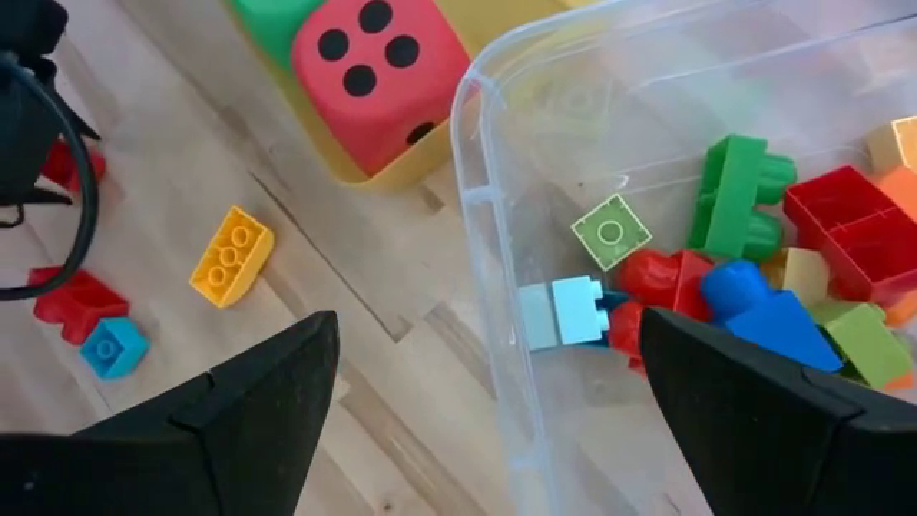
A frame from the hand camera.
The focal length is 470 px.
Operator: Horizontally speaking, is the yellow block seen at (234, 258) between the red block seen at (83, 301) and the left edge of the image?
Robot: no
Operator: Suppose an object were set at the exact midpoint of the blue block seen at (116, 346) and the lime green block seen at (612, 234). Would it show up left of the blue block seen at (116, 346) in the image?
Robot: no
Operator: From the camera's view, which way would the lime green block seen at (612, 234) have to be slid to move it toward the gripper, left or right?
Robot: left
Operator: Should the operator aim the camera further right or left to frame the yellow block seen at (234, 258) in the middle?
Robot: left
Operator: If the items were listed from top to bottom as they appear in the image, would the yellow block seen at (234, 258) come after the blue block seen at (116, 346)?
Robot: no
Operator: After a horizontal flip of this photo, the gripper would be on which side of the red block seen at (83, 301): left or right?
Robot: left
